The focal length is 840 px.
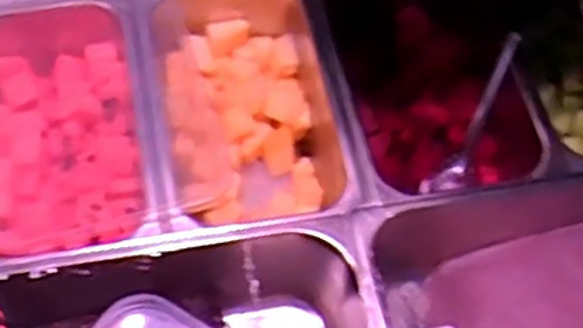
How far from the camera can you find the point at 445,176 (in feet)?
2.451

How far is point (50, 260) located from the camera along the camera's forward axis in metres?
0.610

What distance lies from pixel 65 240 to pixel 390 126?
0.299 m

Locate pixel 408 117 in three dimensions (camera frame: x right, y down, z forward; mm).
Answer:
(103, -41, 762)

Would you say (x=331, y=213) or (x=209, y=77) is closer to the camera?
(x=331, y=213)

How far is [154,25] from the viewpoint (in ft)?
2.356

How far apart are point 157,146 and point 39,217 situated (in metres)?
0.111

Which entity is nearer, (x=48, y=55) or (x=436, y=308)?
(x=436, y=308)

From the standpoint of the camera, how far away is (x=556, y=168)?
67.9 centimetres

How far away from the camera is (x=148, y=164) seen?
662 mm

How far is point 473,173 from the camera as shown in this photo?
745 millimetres

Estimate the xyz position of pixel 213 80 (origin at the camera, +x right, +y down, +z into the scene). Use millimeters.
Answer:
(-72, -76, 770)

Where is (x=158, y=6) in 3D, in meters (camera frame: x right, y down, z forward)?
(-0.114, -0.135, 0.722)

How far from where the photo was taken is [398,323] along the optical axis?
715mm

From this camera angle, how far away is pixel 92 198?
0.699 m

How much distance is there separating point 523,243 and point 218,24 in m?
0.326

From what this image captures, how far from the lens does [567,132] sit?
78.3 centimetres

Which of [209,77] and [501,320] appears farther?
[209,77]

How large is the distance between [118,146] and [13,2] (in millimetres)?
159

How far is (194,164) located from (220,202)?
0.042m

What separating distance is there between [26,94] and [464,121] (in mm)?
387
